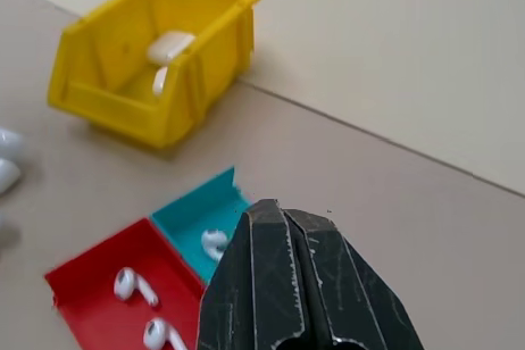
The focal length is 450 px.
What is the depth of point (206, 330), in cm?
6.3
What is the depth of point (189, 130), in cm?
40.6
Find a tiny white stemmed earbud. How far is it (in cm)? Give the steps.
Location: (215, 240)
Endpoints: (208, 255), (218, 230)
Size in the image = sqrt((218 - 208)^2 + (255 - 230)^2) = 27 px
Real size ≈ 1.8 cm
Distance from the camera = focal length * real size / size in the image = 450 * 1.8 / 27 = 30.0 cm
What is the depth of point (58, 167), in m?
0.382
